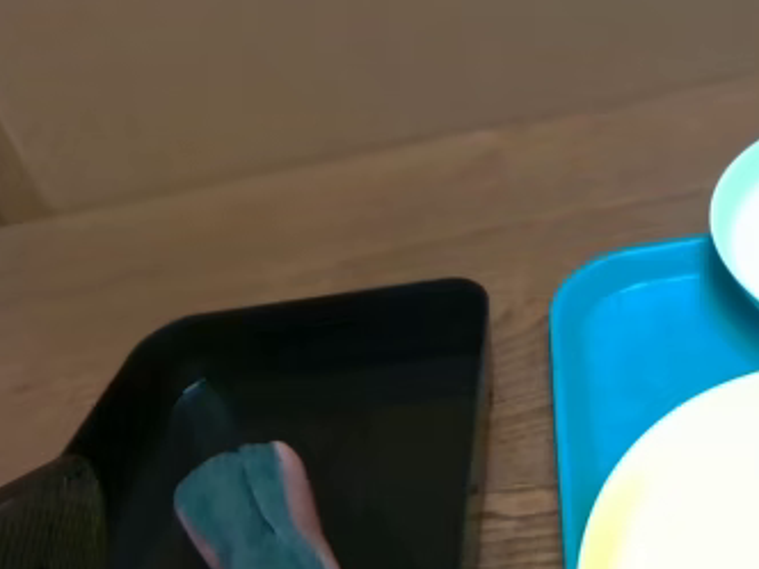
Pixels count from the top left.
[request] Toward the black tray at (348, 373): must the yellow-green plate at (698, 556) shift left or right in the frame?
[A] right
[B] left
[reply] B
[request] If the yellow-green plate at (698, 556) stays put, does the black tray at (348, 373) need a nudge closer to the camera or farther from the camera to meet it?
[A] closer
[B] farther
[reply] A
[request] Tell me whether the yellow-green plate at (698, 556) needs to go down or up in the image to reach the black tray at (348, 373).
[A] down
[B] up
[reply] B
